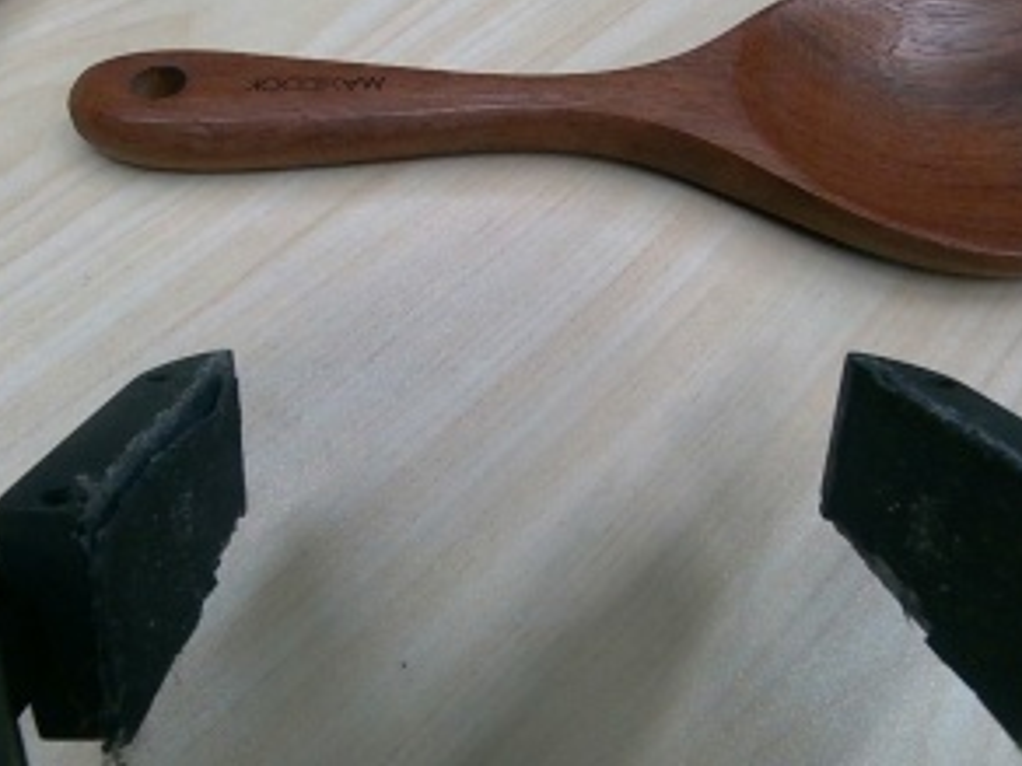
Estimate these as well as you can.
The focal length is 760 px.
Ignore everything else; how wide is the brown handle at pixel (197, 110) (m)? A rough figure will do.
0.02m.
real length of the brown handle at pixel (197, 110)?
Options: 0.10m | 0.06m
0.10m
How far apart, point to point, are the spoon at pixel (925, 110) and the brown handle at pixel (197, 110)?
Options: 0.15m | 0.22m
0.15m
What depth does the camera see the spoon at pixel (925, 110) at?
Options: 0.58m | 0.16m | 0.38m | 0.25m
0.16m
